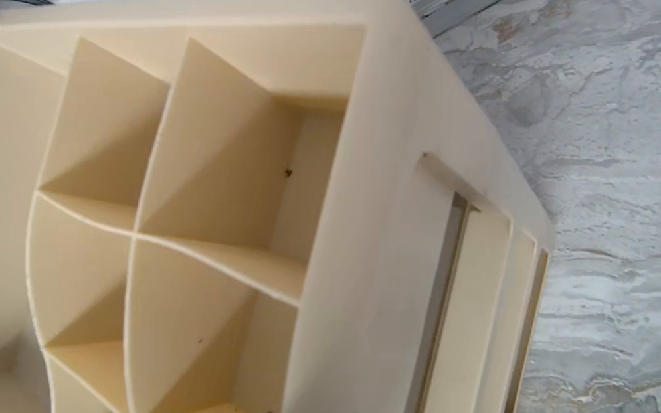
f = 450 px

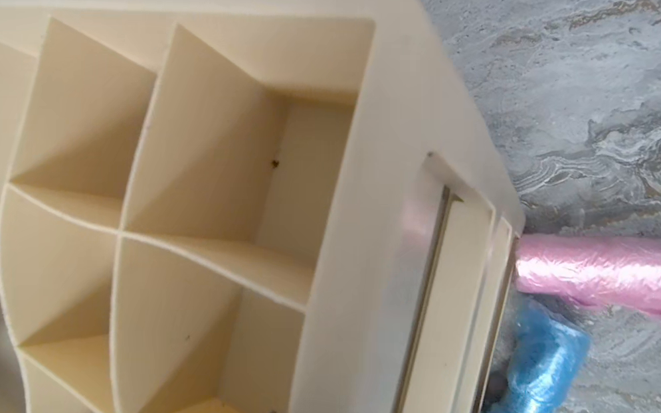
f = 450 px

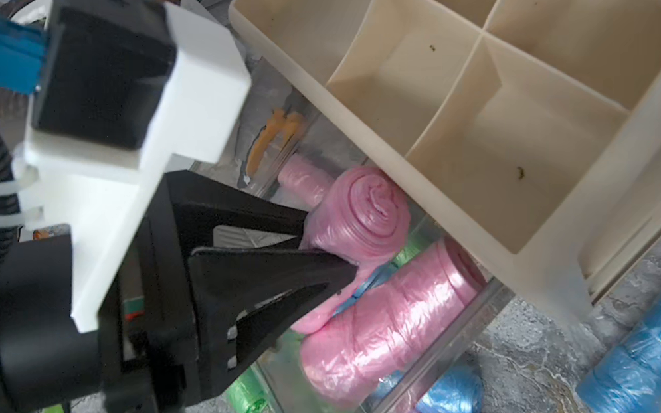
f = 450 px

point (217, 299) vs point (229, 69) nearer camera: Point (229, 69).
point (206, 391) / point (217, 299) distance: 0.037 metres.
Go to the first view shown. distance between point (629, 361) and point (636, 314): 0.027 metres.
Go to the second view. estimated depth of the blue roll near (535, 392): 0.275 metres.
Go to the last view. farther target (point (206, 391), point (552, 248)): Point (206, 391).
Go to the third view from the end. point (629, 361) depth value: 0.287 metres.
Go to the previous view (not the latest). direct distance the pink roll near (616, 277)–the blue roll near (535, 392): 0.079 metres.
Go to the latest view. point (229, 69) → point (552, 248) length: 0.106 metres.
